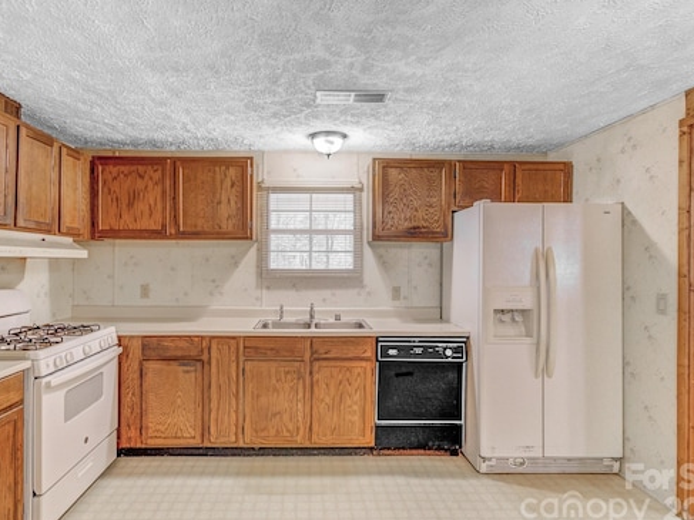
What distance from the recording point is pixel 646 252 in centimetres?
295

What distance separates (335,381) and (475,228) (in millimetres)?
1438

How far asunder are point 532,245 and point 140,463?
3.01m

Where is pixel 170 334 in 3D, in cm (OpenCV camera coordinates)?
(-124, 52, 317)

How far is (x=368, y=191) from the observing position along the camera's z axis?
12.9 ft

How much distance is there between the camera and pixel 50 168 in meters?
2.82

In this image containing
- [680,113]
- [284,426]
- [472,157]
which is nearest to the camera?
[680,113]

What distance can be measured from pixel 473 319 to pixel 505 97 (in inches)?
57.1

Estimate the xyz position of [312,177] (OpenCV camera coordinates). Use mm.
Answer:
(-296, -706, 3906)

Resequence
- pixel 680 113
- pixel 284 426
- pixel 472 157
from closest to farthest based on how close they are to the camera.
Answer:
pixel 680 113, pixel 284 426, pixel 472 157

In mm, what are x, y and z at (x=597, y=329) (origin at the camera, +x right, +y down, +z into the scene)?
(1623, 452, 3126)

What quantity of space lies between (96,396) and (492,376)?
2522mm

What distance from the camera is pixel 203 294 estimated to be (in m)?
3.85

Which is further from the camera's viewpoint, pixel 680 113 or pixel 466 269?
pixel 466 269

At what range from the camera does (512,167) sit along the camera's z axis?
3.75 m

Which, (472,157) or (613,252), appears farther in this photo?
(472,157)

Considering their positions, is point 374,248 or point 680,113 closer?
point 680,113

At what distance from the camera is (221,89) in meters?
2.41

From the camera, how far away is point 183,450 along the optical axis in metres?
3.25

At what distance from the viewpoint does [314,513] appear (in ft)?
8.45

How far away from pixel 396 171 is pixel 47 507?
10.1 feet

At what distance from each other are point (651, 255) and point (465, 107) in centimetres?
143

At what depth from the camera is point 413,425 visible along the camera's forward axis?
3.35 m
